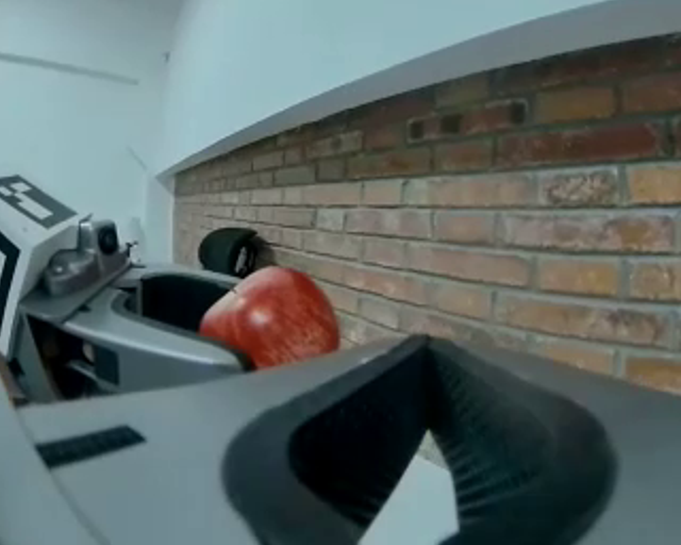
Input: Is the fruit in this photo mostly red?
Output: Yes, the fruit is mostly red.
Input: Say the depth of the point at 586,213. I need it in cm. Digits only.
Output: 31
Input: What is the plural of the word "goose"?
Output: Geese
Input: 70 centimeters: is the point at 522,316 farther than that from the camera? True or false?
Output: false
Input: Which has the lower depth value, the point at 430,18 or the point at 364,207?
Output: point at 430,18
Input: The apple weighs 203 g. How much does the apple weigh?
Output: The apple weighs 203 g.
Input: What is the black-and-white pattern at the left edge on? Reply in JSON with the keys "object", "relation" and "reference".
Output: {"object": "black-and-white pattern", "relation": "on", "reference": "white box-like block"}
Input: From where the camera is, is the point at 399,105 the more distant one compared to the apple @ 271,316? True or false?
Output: true
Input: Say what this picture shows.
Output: A red apple is seen beside grey gripper parts, with a brick wall on the right and pale walls above.
